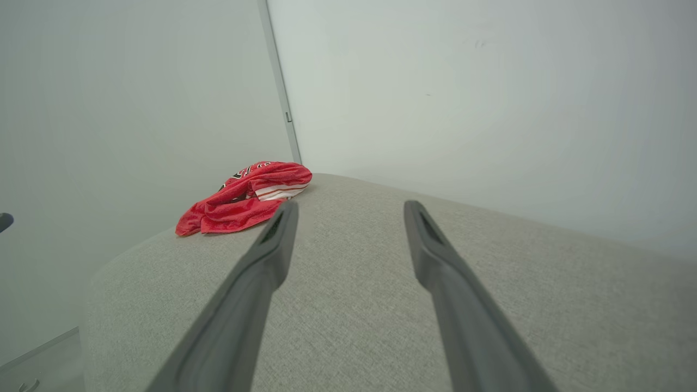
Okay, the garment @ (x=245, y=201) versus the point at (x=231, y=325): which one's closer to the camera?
point at (x=231, y=325)
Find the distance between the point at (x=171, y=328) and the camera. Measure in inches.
11.0
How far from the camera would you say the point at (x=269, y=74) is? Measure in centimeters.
89.1
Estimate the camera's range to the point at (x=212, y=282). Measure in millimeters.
330
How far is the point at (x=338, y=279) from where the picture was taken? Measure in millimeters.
303
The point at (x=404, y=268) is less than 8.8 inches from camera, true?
no
